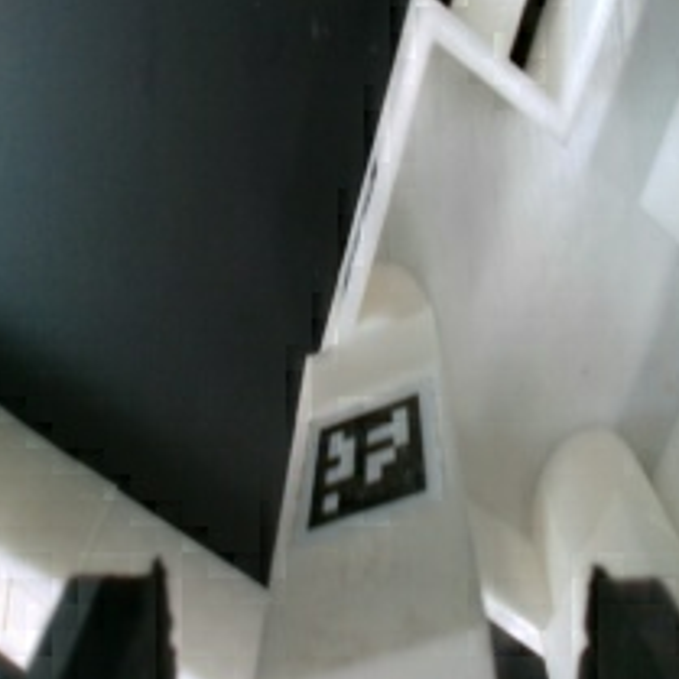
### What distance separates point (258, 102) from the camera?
13.7 cm

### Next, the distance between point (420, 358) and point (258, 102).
6.2 cm

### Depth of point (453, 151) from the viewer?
13.6 cm

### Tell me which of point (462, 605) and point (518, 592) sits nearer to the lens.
point (462, 605)

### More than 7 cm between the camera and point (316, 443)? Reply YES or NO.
YES

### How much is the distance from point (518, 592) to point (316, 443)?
7.6 cm

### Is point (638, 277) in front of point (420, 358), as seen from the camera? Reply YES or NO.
NO

